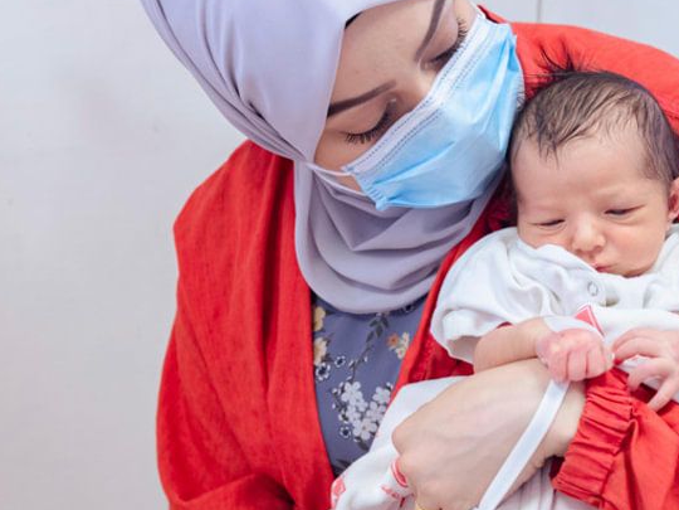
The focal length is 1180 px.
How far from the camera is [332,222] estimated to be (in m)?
1.12

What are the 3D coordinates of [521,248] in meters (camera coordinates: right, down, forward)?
(0.16, -0.01, 1.00)

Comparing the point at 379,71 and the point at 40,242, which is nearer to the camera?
the point at 379,71

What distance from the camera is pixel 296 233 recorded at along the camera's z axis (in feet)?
3.68

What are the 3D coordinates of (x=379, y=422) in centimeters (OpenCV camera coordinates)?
(4, 15, 108)

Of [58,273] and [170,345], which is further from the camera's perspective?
[58,273]

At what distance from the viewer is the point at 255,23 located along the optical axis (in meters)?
0.95

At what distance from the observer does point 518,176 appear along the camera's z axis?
3.28 feet

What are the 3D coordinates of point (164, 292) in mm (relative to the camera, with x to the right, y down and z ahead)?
(-251, 55, 1740)

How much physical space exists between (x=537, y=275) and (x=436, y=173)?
123mm

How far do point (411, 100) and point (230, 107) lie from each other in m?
0.18

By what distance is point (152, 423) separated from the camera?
1.79 metres

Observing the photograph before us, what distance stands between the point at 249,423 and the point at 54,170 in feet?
2.03

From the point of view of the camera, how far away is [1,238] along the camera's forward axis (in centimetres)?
161

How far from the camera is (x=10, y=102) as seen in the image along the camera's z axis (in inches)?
61.3

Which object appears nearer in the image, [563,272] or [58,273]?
[563,272]

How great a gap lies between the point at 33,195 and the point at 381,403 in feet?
2.35

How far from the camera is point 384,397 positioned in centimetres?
108

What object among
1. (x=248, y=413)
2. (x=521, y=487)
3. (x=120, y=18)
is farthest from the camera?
(x=120, y=18)

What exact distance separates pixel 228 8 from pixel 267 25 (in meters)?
0.04

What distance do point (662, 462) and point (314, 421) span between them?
0.35m

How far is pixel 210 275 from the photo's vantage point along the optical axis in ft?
3.85

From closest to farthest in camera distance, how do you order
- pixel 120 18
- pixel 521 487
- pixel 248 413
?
pixel 521 487
pixel 248 413
pixel 120 18
